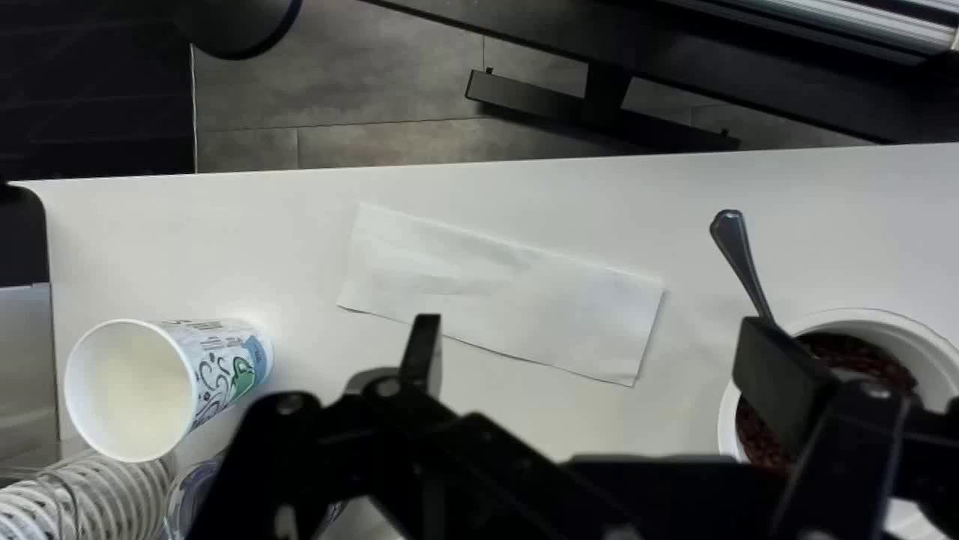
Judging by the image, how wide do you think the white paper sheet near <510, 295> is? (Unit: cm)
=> 8.2 centimetres.
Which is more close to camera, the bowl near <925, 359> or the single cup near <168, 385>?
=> The bowl.
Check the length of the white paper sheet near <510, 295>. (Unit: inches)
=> 9.1 inches.
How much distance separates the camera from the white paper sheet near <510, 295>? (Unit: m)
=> 0.403 metres.
